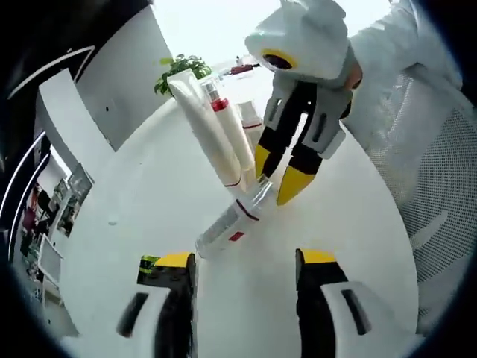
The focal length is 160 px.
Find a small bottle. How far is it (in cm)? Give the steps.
Location: (231, 227)
Opposite edges: (226, 210), (247, 231)
Span in pixels = √((247 − 226)² + (231 − 210)²) = 30 px
True span ≈ 3.3 cm
Depth = focal length × true span ÷ span in pixels = 160 × 3.3 ÷ 30 = 17.6 cm
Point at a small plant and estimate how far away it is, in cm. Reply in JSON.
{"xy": [182, 63], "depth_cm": 73.0}
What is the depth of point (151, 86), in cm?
201.7
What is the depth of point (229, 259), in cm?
17.9
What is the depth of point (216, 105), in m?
0.191
